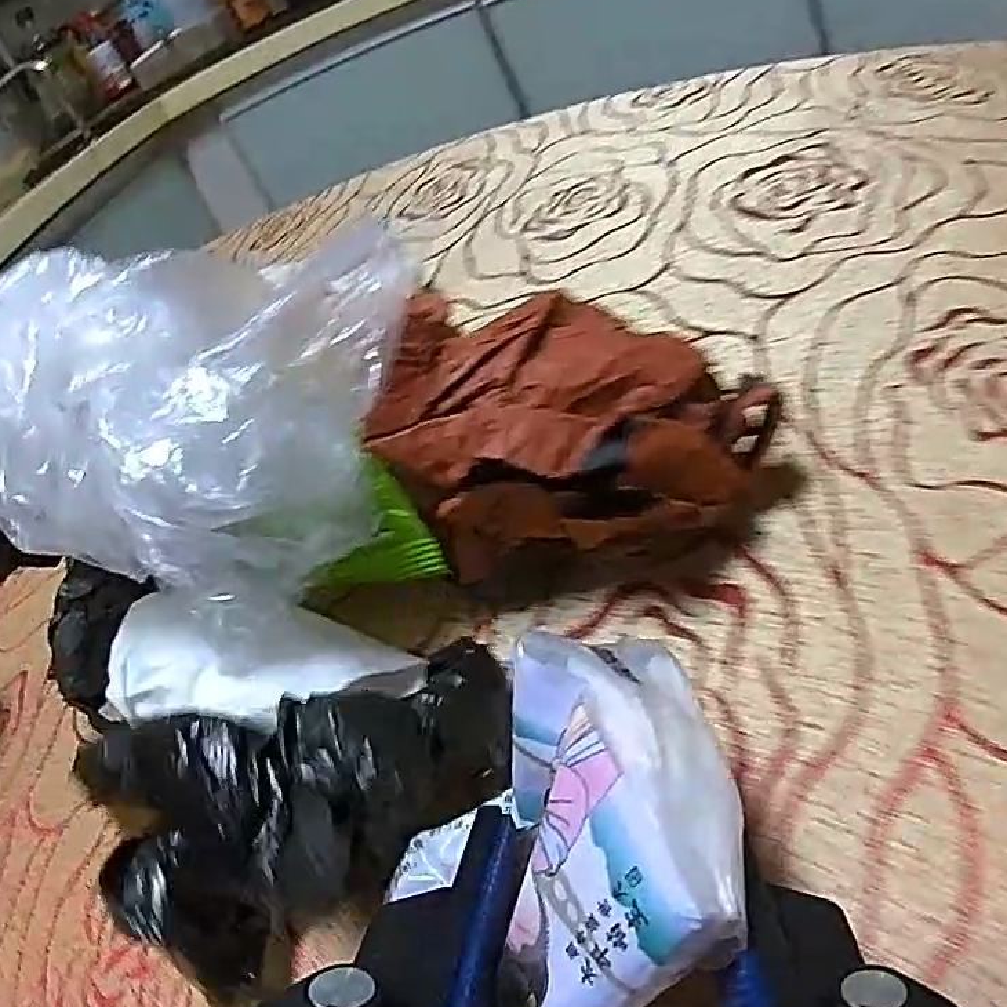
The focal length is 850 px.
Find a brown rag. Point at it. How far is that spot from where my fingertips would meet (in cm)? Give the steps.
Where the fingertips would meet: at (615, 860), depth ≈ 12.9 cm
Brown rag: at (557, 426), depth ≈ 16.2 cm
Ahead = object depth − fingertip depth = 16.2 − 12.9 = 3.3 cm
Right of the fingertips ≈ -1.1 cm
Down from the fingertips ≈ -7.5 cm
Distance = √(ahead² + right² + down²) = √(3.3² + (-1.1)² + (-7.5)²) = 8.3 cm
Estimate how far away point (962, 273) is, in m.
0.227
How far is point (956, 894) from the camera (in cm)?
12.7
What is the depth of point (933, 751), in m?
0.144
